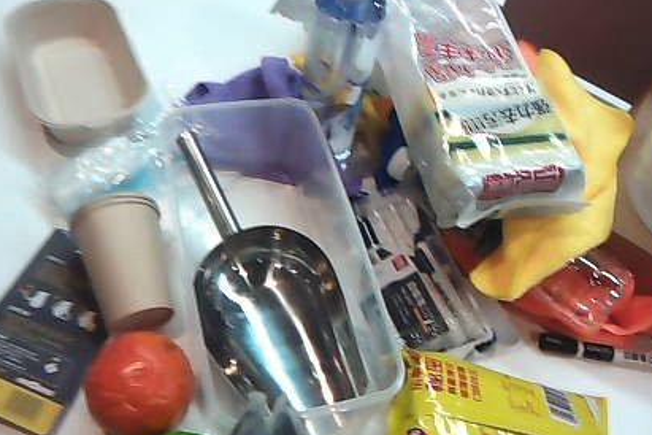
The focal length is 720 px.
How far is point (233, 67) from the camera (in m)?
0.82
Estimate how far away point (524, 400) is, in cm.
55.7
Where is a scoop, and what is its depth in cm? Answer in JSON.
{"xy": [276, 327], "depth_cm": 58.2}
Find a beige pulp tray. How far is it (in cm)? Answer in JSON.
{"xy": [83, 78], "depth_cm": 76.8}
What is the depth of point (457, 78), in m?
0.58
